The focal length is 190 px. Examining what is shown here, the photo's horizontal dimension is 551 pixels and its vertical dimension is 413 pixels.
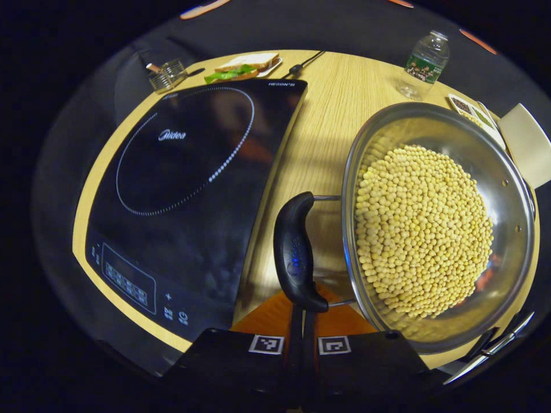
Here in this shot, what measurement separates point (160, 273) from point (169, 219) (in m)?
0.060

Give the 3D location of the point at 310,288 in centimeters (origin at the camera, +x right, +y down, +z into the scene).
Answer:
(1.8, 5.4, 9.4)

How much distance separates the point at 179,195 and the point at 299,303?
150mm

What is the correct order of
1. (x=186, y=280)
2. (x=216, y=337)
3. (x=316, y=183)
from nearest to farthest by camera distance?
(x=216, y=337), (x=186, y=280), (x=316, y=183)

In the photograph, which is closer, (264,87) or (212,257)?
(212,257)

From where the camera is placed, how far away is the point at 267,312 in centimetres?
9.2

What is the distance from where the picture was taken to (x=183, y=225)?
0.154m

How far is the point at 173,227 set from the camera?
15.5 centimetres

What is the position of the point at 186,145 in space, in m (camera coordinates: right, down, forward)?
(-0.104, -0.078, 0.183)

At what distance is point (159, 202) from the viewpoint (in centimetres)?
16.5

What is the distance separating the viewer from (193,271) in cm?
14.0

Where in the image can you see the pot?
[438, 223]

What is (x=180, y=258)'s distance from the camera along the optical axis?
0.145m

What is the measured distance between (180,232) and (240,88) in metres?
0.220

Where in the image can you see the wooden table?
[329,115]

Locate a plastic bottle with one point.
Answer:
(423,63)

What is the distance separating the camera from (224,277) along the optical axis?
136mm

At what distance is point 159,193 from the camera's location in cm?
16.9

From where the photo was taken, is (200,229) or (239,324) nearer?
(239,324)

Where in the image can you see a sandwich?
(242,63)

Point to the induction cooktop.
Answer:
(191, 189)

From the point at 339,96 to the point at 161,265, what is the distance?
0.345 metres

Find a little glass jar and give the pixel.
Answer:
(167, 74)
